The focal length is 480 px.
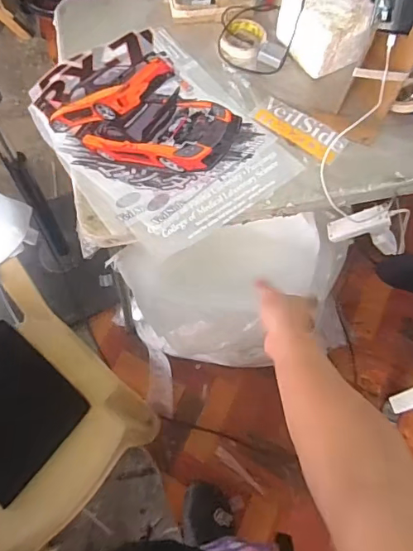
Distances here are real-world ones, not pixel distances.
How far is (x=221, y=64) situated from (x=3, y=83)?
1506mm

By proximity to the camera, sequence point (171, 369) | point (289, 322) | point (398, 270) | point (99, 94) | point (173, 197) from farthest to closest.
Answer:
1. point (171, 369)
2. point (99, 94)
3. point (173, 197)
4. point (398, 270)
5. point (289, 322)

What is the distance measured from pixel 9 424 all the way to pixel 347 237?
2.500 feet

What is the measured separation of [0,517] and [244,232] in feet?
2.240

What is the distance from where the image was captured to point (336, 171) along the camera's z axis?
2.755 feet

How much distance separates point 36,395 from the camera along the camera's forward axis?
99.4 centimetres

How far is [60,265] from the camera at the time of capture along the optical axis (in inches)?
58.17

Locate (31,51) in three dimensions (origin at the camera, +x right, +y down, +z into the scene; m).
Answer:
(-0.805, -1.025, 2.057)

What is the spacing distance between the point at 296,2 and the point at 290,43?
0.246 ft

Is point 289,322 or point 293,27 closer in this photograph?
point 289,322

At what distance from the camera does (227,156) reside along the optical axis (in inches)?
33.02

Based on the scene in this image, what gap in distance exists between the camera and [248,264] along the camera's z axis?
96.4 centimetres

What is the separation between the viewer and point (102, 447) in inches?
37.76

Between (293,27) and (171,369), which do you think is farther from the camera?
(171,369)

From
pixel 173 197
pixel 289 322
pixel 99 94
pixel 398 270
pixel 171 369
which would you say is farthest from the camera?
pixel 171 369

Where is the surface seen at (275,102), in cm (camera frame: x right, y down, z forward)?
(13.3, -33.6, 88.6)

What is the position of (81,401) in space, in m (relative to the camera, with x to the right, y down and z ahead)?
(-0.247, 0.243, 0.984)

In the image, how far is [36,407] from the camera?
38.81 inches

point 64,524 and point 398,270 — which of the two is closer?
point 398,270

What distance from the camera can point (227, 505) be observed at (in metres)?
1.340

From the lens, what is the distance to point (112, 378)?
1.011 metres

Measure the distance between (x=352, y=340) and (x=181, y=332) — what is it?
2.337 feet

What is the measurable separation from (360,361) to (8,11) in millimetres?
1992
